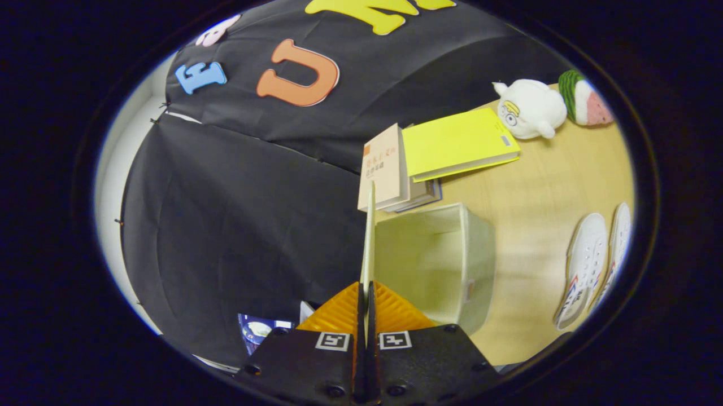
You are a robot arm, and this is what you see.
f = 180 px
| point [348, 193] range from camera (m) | 0.94 |
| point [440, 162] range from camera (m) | 0.36 |
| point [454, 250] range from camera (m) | 0.35 |
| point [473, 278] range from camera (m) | 0.19 |
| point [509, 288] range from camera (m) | 0.23 |
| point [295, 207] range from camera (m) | 0.82 |
